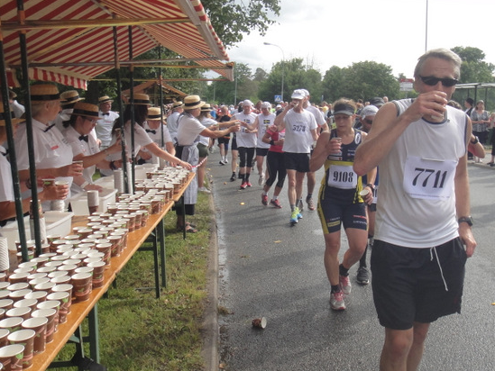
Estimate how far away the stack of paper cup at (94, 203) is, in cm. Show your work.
Edge pixels: (91, 189), (92, 214)
Real size ≈ 19.9 cm
Size in pixels = √((92 - 91)² + (214 - 189)²) = 25 px
Focal length ≈ 490 px
Depth = focal length × real size / size in pixels = 490 × 19.9 / 25 = 390.0 cm
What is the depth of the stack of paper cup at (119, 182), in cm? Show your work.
Edge pixels: (117, 169), (120, 194)
Real size ≈ 25.1 cm
Size in pixels = √((120 - 117)² + (194 - 169)²) = 25 px
Depth = focal length × real size / size in pixels = 490 × 25.1 / 25 = 492.0 cm
